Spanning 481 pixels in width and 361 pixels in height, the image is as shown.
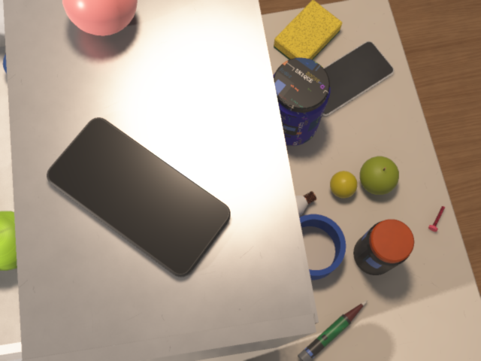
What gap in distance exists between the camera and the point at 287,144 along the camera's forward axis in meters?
0.995

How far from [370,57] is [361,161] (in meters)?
0.185

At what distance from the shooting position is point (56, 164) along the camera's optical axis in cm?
53.7

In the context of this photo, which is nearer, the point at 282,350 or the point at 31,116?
the point at 31,116

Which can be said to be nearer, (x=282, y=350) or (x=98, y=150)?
(x=98, y=150)

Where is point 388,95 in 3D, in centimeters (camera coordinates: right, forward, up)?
(24.9, 103.6, 14.3)

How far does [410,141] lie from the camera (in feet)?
3.324

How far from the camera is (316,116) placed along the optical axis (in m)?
0.903

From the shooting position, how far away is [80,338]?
1.651 ft

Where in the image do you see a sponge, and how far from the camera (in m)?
[307,32], 1.034 m

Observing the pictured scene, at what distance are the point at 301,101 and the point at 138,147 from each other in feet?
1.247

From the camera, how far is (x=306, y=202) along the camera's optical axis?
3.126 feet

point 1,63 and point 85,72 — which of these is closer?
point 85,72

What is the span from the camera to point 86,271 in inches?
20.43

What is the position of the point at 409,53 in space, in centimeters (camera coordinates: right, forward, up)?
(52.5, 191.3, 39.2)

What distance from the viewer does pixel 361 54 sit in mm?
1048

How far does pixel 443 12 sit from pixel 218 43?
1579 mm

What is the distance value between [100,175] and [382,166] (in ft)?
1.734
